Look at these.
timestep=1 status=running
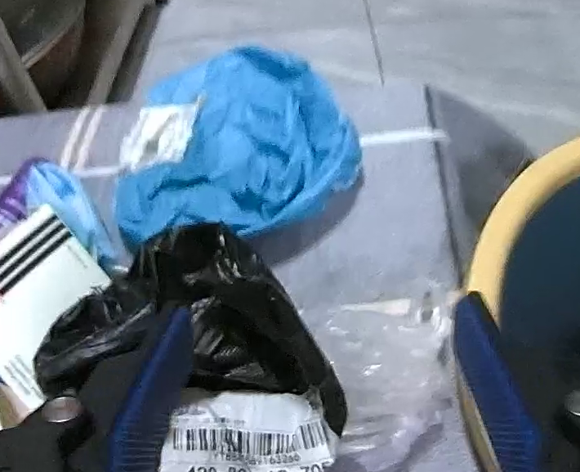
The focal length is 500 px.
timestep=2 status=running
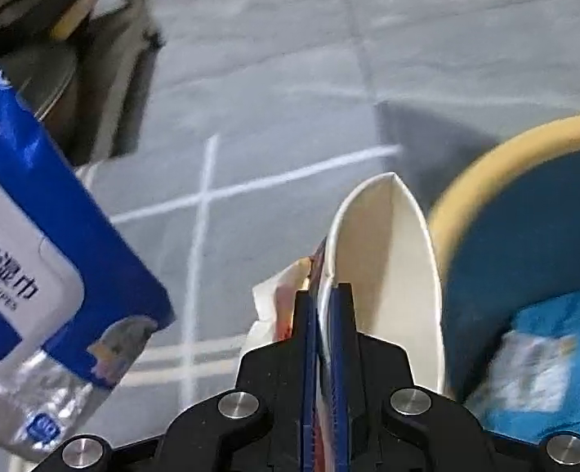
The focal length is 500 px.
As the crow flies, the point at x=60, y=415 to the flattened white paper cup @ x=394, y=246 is 14 centimeters.
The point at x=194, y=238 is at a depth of 34 centimeters.
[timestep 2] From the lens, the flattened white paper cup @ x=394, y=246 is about 15 centimeters away.
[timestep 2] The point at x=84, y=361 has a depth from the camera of 18 centimeters.
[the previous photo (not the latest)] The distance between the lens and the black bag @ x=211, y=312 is 17 centimeters.
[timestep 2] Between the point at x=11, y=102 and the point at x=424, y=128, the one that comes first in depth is the point at x=11, y=102.
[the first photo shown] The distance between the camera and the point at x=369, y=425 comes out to 22 centimeters.
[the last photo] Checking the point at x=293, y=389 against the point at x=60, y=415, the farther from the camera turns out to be the point at x=60, y=415.
